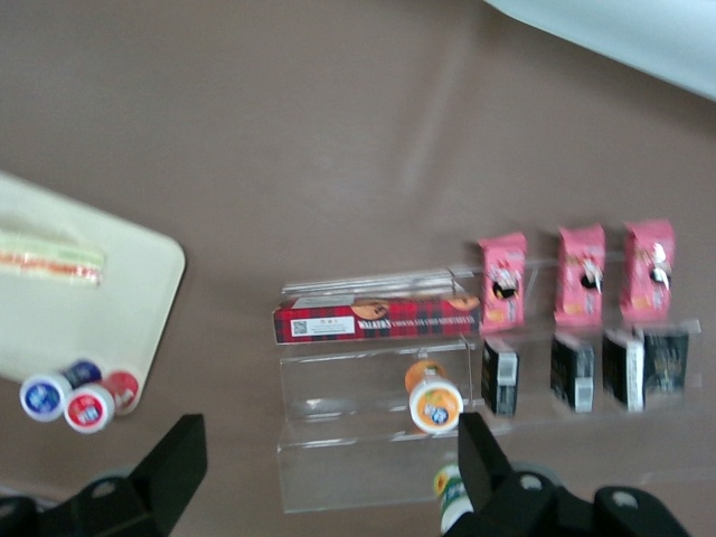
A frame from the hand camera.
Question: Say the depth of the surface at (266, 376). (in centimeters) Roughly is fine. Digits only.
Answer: 62

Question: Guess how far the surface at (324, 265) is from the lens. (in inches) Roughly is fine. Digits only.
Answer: 24

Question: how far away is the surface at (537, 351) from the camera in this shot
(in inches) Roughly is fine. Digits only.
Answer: 24

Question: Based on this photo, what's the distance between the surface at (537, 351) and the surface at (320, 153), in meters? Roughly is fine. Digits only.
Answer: 0.41

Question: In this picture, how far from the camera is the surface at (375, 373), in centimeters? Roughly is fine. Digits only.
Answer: 61

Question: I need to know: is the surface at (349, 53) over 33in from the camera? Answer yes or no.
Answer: no

